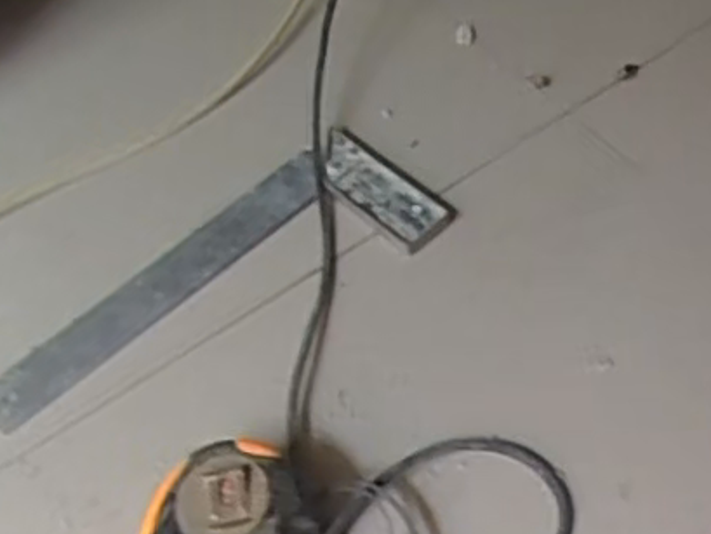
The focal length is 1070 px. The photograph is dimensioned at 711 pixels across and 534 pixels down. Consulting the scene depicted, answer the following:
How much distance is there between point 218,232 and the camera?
2.418 ft

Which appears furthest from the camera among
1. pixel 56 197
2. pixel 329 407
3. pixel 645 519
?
pixel 56 197

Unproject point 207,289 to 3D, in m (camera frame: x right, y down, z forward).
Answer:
(-0.096, 0.014, 0.705)

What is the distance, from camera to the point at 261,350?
681 mm

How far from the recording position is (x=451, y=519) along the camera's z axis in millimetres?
606

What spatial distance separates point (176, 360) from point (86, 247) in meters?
0.154

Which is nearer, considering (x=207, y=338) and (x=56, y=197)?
(x=207, y=338)

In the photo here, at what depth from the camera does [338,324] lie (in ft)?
2.252

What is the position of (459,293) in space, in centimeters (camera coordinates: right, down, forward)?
(6.8, 1.6, 69.4)

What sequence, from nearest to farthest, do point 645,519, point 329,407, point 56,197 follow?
point 645,519, point 329,407, point 56,197

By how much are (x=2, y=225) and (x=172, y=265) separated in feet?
0.437

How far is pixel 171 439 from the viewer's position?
2.167 feet

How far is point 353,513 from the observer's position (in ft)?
1.964

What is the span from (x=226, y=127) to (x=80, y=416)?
274 millimetres

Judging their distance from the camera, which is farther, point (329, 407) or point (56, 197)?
point (56, 197)

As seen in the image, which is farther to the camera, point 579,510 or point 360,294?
point 360,294

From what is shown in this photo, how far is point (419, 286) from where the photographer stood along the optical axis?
70.2 cm

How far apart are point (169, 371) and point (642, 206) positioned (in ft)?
1.110

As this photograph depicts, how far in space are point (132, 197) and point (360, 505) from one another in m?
0.321

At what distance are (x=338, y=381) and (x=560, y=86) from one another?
0.944 ft

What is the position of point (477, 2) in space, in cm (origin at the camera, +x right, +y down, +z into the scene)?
(11.5, -25.0, 99.7)

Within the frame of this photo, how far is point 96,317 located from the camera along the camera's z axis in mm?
705

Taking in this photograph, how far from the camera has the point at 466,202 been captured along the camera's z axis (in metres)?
0.734
